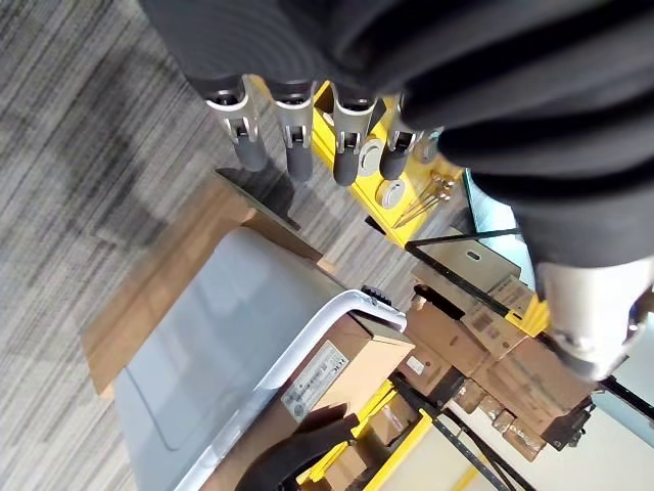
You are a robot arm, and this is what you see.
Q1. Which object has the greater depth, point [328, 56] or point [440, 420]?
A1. point [440, 420]

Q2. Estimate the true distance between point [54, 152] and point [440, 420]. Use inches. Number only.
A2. 82.0

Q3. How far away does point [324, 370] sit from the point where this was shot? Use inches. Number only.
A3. 18.5

